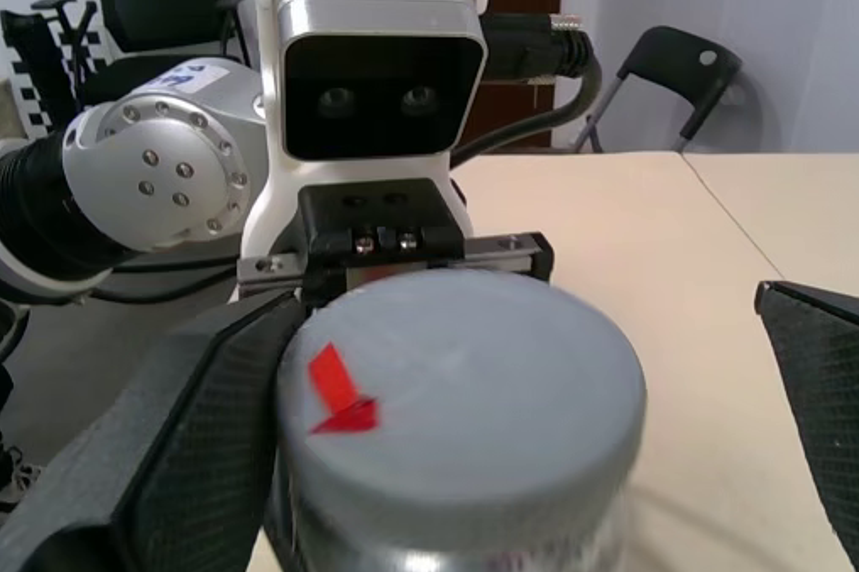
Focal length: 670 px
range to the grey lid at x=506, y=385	81 millimetres
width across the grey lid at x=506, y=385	44 millimetres
